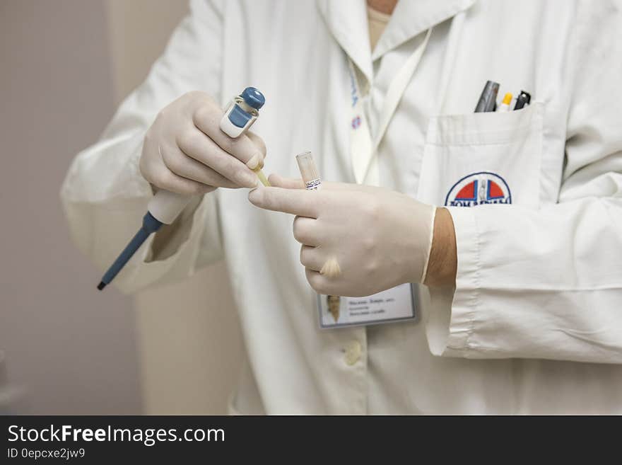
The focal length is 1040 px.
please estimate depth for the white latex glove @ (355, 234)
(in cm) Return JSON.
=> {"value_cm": 94.4}
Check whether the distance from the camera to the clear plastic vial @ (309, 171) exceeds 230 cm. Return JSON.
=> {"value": false}
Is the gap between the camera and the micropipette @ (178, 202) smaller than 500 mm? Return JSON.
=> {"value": false}
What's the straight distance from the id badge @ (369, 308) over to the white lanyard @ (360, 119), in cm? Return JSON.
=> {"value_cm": 19.7}
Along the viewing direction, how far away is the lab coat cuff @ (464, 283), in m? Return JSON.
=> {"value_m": 0.956}
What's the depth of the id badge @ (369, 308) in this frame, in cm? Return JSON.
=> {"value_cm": 106.1}
